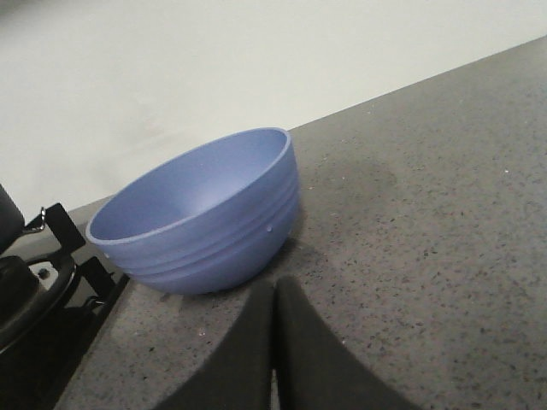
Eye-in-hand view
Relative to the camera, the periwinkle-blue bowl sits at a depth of 8.6 inches.
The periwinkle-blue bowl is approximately 4.7 inches in width.
